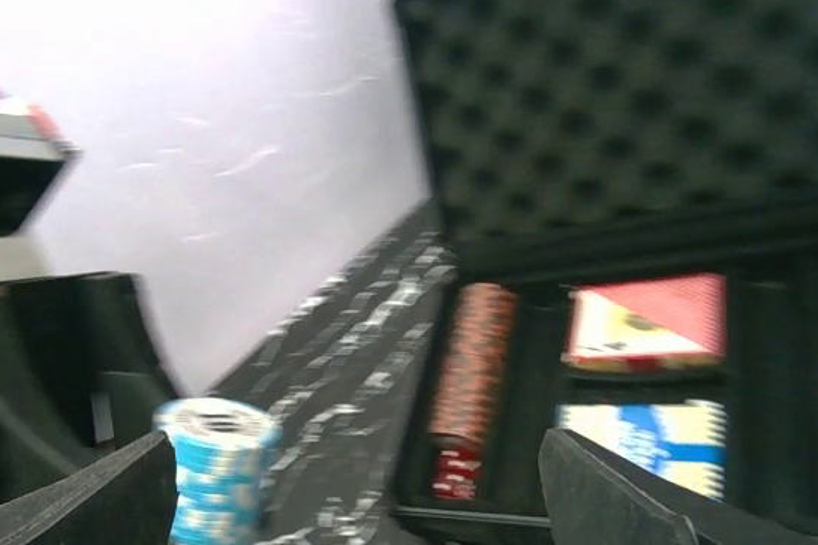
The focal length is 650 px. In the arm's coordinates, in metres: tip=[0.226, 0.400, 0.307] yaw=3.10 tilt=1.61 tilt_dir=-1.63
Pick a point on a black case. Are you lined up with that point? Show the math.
Black case: pixel (668, 135)
Where the gripper would land if lowered vertically: below the image
Error right in the image ≈ 0.140 m
Error up in the image ≈ 0.322 m
Image right, in the arm's axes = (cos(yaw), sin(yaw)) = (cos(3.10), sin(3.10)) = (-0.999, 0.042)
Image up, in the arm's axes = (-sin(yaw), cos(yaw)) = (-0.042, -0.999)
Move = error right * image right + error up * image up = 0.140 * (-0.999, 0.042) + 0.322 * (-0.042, -0.999) = (-0.153, -0.316) m
Goal = tip + move = (0.226, 0.400) + (-0.153, -0.316) = (0.073, 0.084) m
Length of the move = sqrt((-0.153)^2 + (-0.316)^2) = 0.351 m
Lined up (within 0.02 m)? 0.351 >= 0.02, so no
